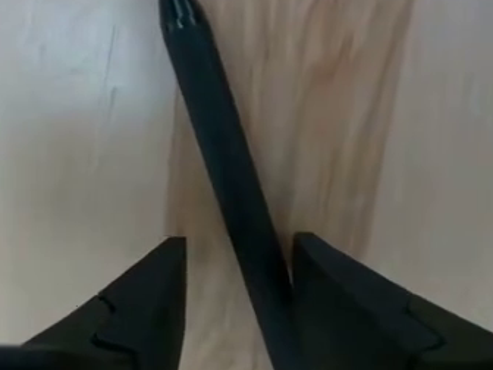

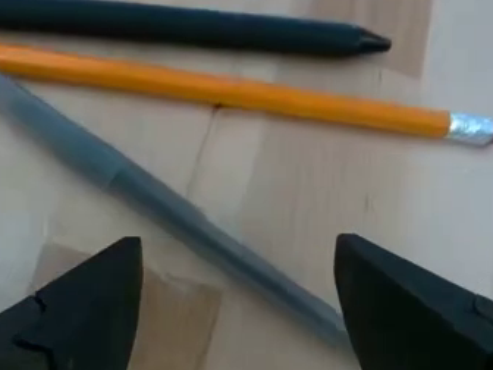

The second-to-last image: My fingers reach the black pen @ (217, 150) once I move 0.006 m left, 0.028 m up and 0.005 m back.
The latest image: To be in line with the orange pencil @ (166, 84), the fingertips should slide 0.019 m left.
